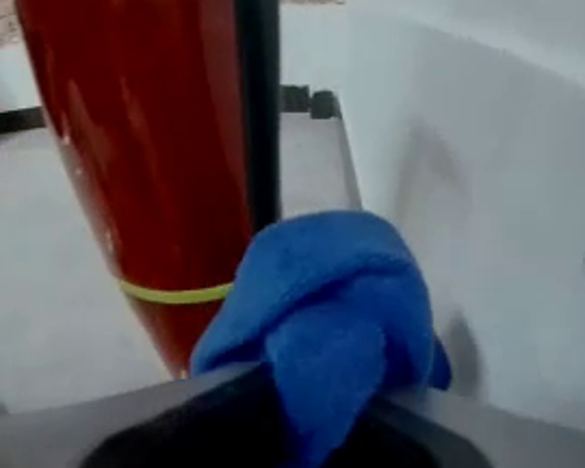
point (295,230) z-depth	10.6 centimeters
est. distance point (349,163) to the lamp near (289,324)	no lamp in view
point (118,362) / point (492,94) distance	45.5 centimeters
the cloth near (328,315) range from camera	9.6 centimeters
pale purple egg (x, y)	pale purple egg not found
